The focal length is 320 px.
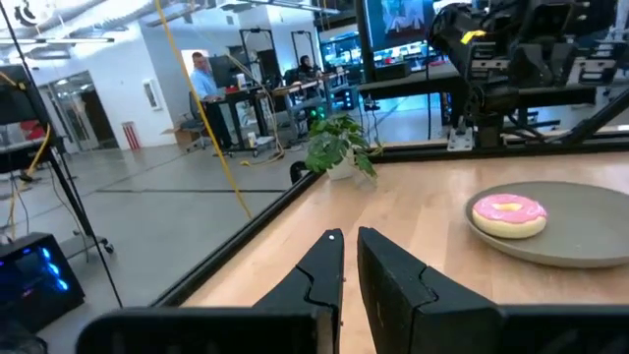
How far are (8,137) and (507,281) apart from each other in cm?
263.8

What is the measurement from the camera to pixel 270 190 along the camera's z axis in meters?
3.127

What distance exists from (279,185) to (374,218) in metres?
2.713

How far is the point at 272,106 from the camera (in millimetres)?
4362

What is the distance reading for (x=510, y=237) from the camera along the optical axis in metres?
0.388

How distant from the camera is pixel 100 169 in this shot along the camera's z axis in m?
5.071

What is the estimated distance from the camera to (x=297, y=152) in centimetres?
424.0

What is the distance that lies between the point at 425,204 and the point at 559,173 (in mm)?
244

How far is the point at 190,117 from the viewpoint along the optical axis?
5973 millimetres

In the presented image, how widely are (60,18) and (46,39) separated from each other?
0.413 meters

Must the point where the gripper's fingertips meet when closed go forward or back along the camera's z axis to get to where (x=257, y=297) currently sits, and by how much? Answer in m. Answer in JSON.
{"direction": "forward", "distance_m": 0.282}

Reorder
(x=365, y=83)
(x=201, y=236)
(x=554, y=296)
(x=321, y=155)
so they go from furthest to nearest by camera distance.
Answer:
(x=201, y=236) > (x=365, y=83) > (x=321, y=155) > (x=554, y=296)

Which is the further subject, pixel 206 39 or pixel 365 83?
pixel 206 39

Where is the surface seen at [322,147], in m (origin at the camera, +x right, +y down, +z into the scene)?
(0.012, -0.069, 0.680)

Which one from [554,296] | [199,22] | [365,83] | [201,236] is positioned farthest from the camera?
[199,22]

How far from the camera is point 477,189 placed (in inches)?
21.66

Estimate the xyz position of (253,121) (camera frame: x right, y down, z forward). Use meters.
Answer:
(-0.946, -0.872, 4.709)

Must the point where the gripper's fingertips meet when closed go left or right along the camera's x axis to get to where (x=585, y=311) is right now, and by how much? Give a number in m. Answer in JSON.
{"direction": "right", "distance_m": 0.020}

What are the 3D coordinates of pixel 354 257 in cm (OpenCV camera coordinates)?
(5.1, 10.4, 43.2)

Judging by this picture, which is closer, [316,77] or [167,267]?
[167,267]

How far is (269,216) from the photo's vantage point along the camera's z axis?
0.589m

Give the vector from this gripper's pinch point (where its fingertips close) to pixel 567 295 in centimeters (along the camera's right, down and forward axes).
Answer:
(23.1, 9.2, 19.3)

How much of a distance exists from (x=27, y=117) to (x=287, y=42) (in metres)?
3.957

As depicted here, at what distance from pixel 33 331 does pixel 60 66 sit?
17.505ft

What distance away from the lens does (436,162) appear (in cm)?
70.9

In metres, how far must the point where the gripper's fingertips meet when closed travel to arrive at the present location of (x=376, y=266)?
0.029

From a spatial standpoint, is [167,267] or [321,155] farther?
[167,267]
